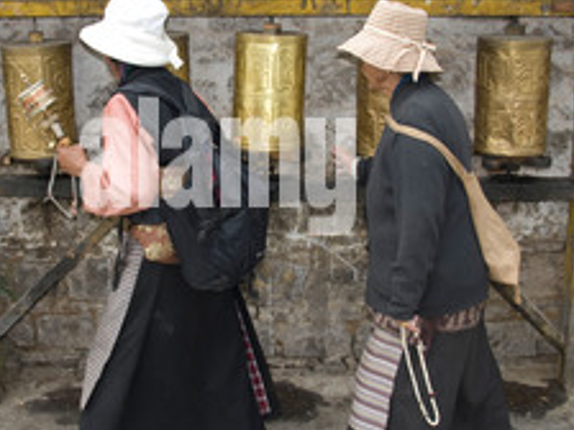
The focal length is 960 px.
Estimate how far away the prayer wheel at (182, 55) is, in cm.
445.7
